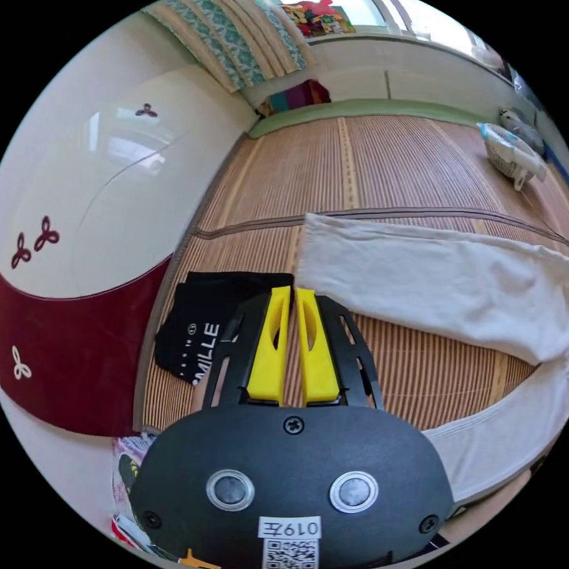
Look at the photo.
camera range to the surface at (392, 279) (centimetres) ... 33.1
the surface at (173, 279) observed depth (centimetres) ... 55.7
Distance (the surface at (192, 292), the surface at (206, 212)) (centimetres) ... 36.7
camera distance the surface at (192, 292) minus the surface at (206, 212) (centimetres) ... -16.4
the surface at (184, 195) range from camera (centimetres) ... 59.4
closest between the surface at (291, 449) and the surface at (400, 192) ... surface at (291, 449)
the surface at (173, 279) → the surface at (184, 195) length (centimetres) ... 33.9
